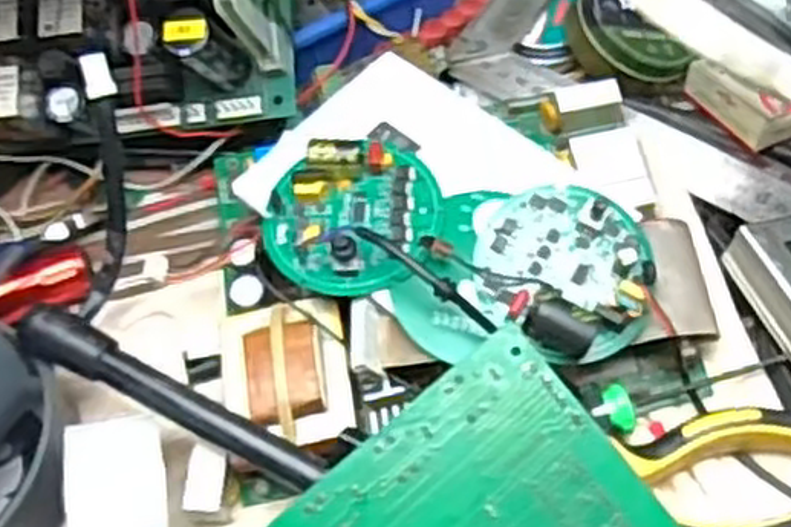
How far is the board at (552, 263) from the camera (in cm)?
41.6
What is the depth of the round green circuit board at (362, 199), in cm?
42.1
